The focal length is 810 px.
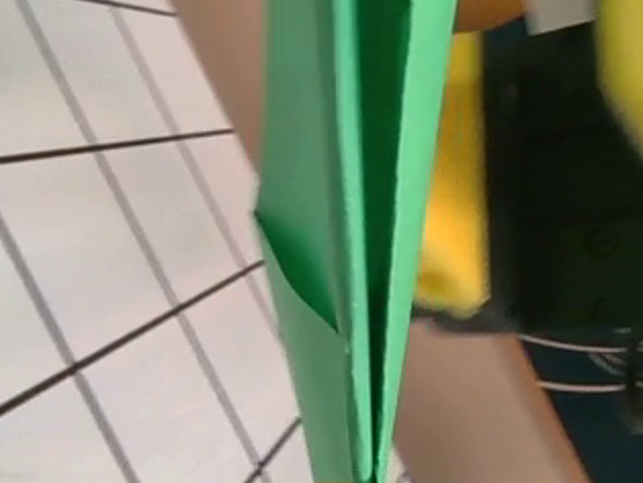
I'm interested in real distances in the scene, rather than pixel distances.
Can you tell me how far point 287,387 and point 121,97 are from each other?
21.2 cm

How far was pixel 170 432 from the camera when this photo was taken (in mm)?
400

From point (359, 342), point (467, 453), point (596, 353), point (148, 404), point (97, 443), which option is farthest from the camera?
point (467, 453)

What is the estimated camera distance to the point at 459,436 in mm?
710

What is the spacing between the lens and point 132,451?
37.0cm

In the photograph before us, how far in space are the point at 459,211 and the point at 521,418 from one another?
57.8 cm

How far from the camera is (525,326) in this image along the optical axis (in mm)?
175

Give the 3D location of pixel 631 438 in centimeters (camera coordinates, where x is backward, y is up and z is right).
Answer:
(-67.2, -16.7, 26.2)

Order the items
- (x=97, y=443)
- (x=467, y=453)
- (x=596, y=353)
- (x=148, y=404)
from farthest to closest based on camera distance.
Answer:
(x=467, y=453)
(x=596, y=353)
(x=148, y=404)
(x=97, y=443)

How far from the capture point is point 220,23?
697 mm

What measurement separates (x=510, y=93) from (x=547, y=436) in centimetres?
57.2

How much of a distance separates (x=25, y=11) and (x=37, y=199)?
12.5cm

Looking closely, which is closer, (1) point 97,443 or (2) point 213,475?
(1) point 97,443

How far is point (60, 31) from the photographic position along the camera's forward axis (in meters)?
0.471

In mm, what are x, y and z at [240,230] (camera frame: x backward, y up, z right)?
(-569, 8, -56)

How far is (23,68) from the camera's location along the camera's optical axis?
0.425 meters

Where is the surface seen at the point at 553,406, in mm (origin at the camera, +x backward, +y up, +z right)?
(-684, -141, 199)

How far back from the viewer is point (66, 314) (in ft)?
1.218

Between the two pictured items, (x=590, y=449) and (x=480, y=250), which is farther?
(x=590, y=449)

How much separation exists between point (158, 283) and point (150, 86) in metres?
0.160

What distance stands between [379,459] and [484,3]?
61.3cm

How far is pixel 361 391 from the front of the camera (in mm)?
68

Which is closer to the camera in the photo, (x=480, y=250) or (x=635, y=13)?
(x=635, y=13)
